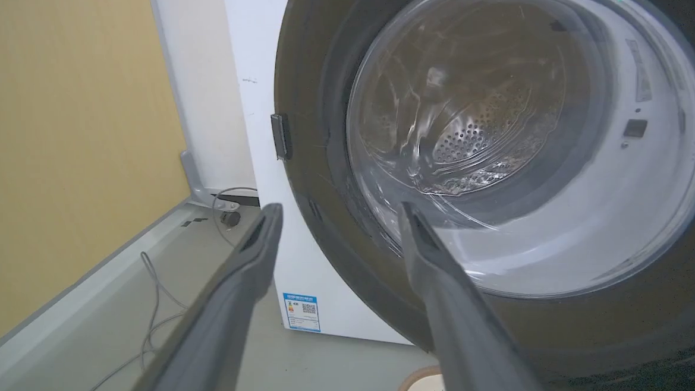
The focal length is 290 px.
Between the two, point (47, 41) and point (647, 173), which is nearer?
point (647, 173)

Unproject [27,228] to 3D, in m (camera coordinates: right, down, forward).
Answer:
(-0.708, 0.073, 0.599)

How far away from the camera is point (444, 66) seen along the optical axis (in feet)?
1.186

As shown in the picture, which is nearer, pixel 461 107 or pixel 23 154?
pixel 461 107

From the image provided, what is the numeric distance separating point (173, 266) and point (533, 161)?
0.948m

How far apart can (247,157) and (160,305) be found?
53.7 centimetres

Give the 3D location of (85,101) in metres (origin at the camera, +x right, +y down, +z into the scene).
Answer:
(-0.653, -0.234, 0.690)

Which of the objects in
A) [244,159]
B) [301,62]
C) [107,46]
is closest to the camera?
[301,62]

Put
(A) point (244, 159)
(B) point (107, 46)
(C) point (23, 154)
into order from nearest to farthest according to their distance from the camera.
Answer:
(C) point (23, 154) < (B) point (107, 46) < (A) point (244, 159)

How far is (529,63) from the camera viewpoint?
1.125ft

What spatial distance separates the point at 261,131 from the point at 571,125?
407 mm

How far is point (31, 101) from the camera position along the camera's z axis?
57.8 cm

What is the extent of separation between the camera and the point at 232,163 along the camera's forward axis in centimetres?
106.8

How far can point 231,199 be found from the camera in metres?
1.115

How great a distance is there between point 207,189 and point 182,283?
440mm

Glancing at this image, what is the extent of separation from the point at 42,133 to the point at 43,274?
0.323 m

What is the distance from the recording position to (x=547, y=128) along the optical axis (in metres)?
0.373

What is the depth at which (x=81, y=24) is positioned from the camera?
65.2 centimetres

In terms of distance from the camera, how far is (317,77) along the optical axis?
33.5 centimetres

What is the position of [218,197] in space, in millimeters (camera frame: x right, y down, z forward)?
(-504, 9, 1121)

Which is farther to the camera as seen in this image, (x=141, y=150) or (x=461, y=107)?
(x=141, y=150)

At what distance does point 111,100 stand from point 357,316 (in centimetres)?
84.0

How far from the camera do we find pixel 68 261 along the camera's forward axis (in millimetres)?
687
